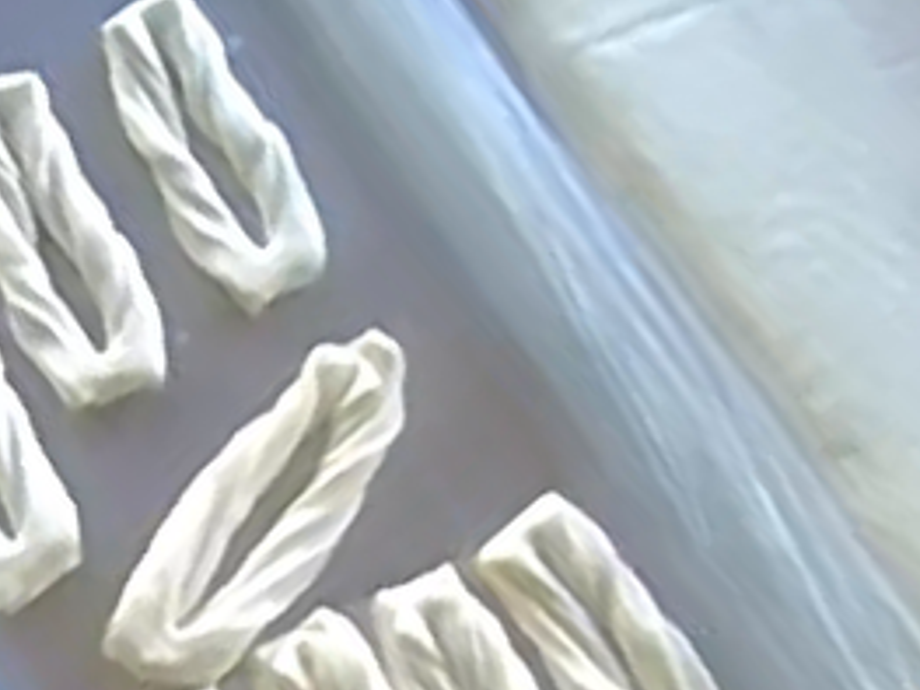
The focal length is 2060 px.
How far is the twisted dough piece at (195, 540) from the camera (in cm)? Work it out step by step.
Opposite edges: (392, 338), (137, 677)
Actual size ≈ 12.3 cm
Apparent size = √((392 - 137)² + (677 - 338)²) = 424 px
Depth = focal length · actual size / apparent size = 2060 · 12.3 / 424 = 59.8 cm
